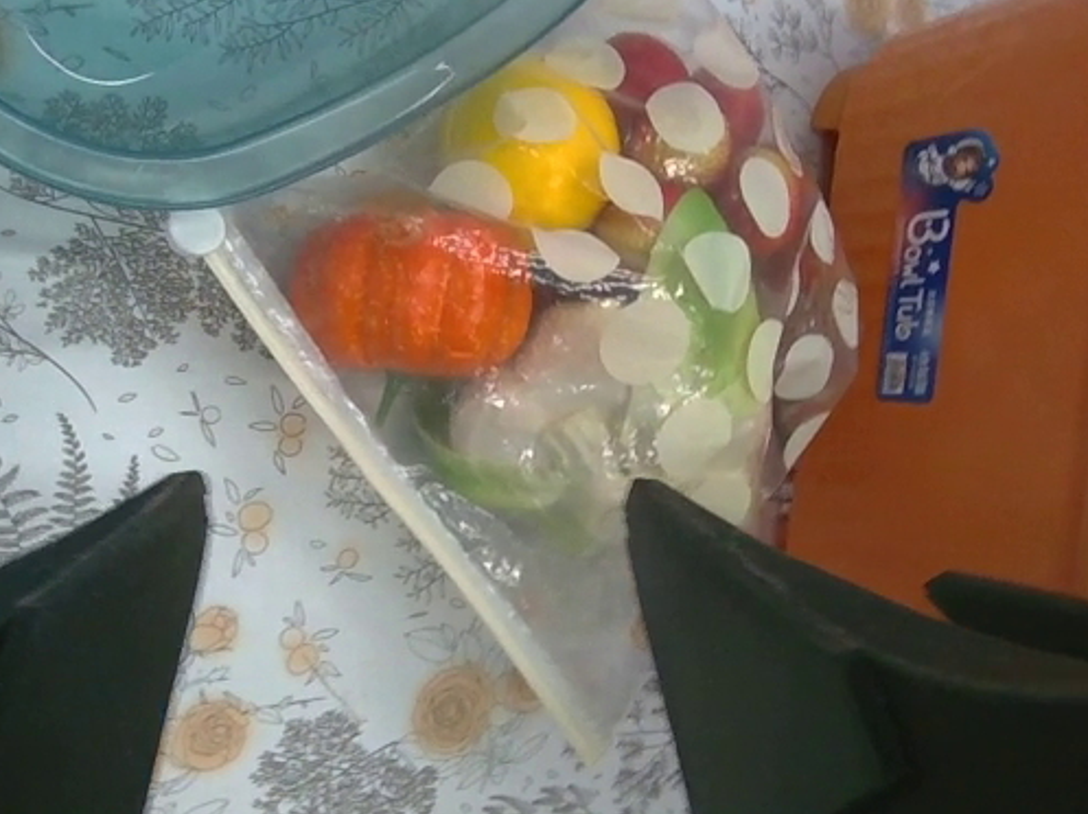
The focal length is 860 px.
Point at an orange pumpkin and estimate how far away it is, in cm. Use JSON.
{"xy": [410, 292], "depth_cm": 25.9}
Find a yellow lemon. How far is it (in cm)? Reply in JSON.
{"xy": [544, 141], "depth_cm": 28.1}
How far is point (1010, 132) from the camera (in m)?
0.35
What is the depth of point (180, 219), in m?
0.24
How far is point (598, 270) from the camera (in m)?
0.26
